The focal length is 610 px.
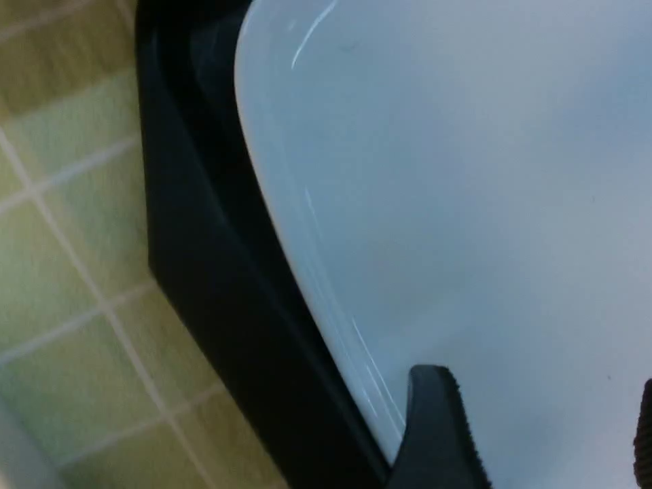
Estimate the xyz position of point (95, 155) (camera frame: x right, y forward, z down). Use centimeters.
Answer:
(-6.8, 18.3, -2.6)

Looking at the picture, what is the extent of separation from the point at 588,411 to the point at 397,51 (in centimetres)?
14.5

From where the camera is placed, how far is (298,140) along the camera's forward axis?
0.183 m

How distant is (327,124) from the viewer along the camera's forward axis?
18.4 centimetres

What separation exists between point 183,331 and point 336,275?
54mm

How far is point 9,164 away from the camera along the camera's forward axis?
0.180m

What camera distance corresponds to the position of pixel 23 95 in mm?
177

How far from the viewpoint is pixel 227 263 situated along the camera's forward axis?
0.173 metres

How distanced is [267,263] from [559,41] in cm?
11.6

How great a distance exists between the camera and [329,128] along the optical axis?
184 millimetres

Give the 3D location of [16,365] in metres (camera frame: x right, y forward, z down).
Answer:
(-0.096, 0.190, 0.037)

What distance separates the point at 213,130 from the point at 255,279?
43 millimetres

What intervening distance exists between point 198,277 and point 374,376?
66mm

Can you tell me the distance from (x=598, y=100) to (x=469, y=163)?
49 millimetres

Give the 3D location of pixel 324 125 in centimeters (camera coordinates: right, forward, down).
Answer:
(-0.1, 18.4, -3.6)

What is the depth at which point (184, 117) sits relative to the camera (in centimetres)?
16.8

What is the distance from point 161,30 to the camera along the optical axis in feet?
0.547

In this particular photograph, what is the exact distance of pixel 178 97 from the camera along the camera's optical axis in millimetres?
168
